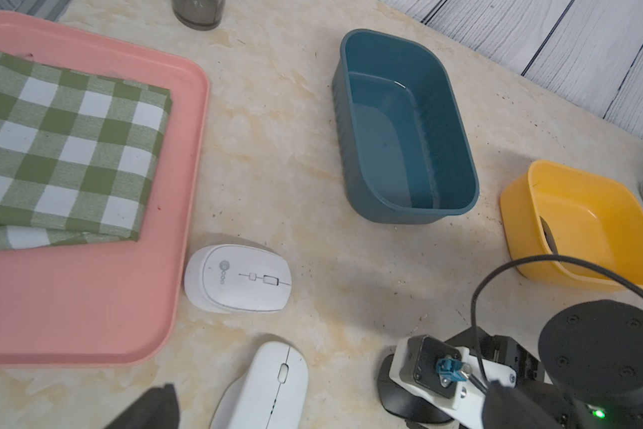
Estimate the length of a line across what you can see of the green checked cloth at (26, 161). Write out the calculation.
Real size ≈ 16.6 cm
Opposite edges: (6, 248), (48, 66)
Size in pixels = √((48 - 6)² + (248 - 66)²) = 187 px
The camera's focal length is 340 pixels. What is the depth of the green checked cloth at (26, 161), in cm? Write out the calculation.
Distance from the camera = focal length · real size / size in pixels = 340 · 16.6 / 187 = 30.2 cm
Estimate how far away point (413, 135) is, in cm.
48.5
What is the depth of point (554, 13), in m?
0.598
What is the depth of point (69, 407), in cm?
25.0
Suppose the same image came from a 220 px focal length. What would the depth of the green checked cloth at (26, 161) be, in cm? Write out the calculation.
Distance from the camera = focal length · real size / size in pixels = 220 · 16.6 / 187 = 19.5 cm
